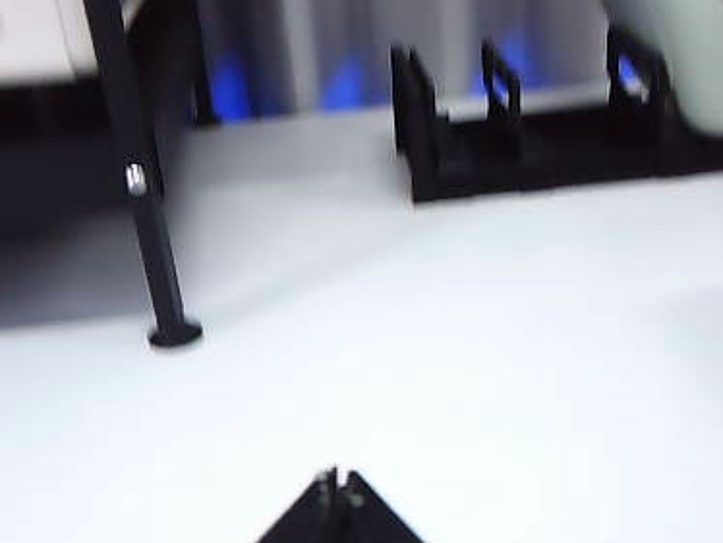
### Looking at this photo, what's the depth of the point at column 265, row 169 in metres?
0.663

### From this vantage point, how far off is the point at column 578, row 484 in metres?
0.336

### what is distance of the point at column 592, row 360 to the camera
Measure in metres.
0.409

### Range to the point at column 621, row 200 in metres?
0.565

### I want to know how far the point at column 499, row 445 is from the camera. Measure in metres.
0.359

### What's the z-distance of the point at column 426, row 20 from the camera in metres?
0.762

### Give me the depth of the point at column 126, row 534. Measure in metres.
0.326

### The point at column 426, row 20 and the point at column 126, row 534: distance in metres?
0.555

